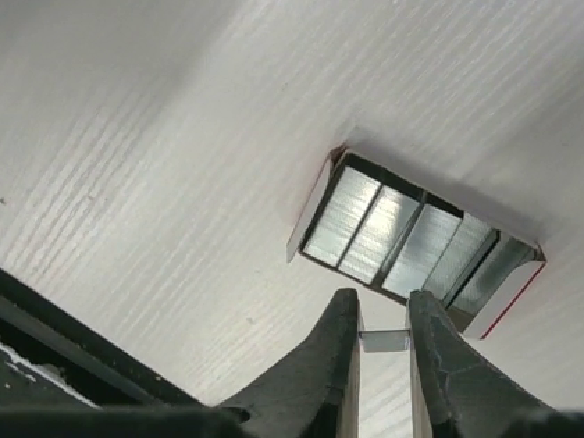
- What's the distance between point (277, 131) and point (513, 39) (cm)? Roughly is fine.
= 7
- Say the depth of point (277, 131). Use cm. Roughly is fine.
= 19
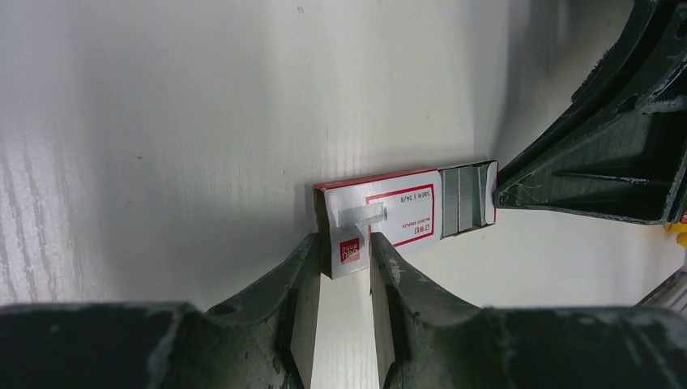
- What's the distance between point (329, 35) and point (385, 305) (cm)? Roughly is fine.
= 11
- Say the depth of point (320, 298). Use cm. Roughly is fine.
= 16
